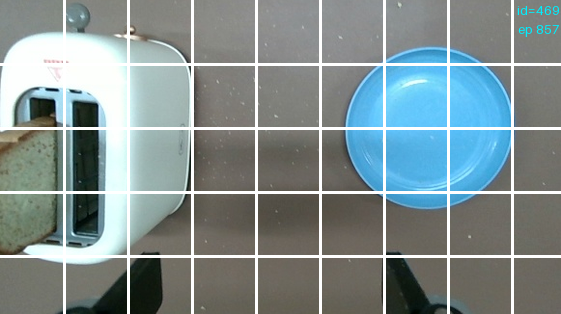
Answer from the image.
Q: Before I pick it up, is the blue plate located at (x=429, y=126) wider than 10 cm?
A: Yes
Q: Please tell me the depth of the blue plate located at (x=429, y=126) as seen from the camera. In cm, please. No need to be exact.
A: 47
